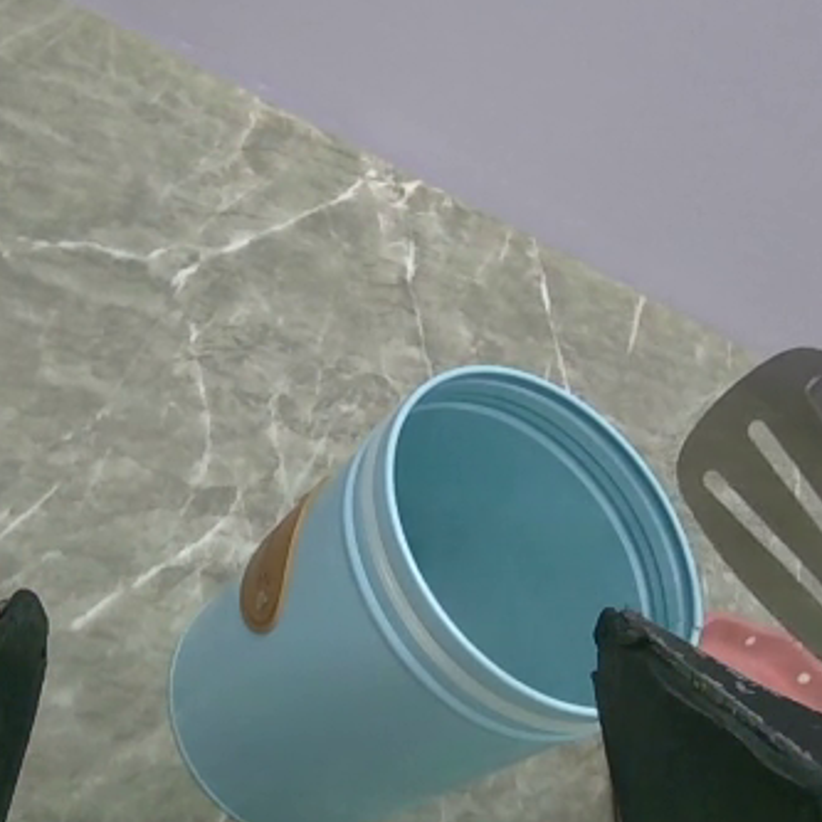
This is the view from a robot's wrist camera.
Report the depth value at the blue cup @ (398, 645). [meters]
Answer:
Roughly 0.241 meters from the viewpoint.
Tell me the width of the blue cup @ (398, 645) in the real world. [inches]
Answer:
Just about 3.8 inches.
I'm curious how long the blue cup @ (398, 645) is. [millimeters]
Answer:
184 millimeters end to end.
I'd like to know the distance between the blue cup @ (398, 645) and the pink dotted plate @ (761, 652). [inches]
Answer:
13.3 inches or so.
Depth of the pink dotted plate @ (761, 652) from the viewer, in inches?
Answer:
About 20.0 inches.
